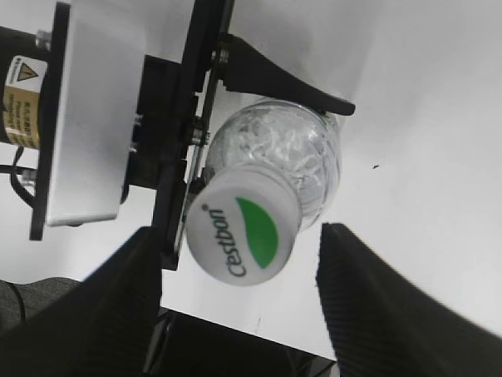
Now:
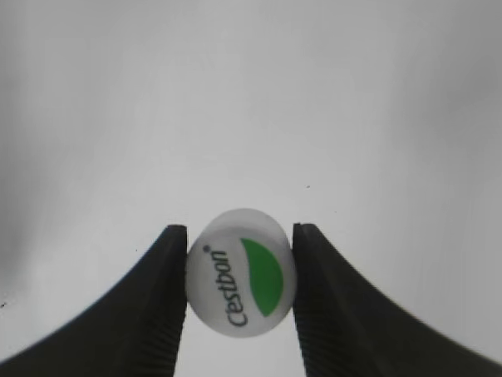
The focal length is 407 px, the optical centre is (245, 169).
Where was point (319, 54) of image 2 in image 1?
out of view
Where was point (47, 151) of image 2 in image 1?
[460, 58]
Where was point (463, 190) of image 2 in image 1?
out of view
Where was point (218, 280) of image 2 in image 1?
moved
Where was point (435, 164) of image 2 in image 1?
out of view
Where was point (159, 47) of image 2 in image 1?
out of view
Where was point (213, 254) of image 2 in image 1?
moved
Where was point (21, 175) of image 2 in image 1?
[421, 78]
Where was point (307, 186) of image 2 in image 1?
out of view
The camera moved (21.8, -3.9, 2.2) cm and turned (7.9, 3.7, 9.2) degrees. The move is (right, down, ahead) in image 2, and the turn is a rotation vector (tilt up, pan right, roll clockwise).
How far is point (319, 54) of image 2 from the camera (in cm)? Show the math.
In image 1: out of view, so can't triangulate
Depth ≈ 20.7 cm
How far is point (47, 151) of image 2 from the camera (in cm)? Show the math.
In image 1: (460, 58)
Lens distortion: small
With the camera's turn undone = (460, 58) rotated by (-7.9, -3.7, -9.2) degrees = (407, 90)
Shift in x = 407 − 47 = 360 px
Pixels from centre = 407 − 245 = 162 px
Depth = (focal length × move right − pixels from centre × move ahead) ÷ shift = (407 × 21.8 − 162 × 2.2) ÷ 360 = (8872.6 − 356.4) ÷ 360 = 8516.2 ÷ 360 = 23.7 cm
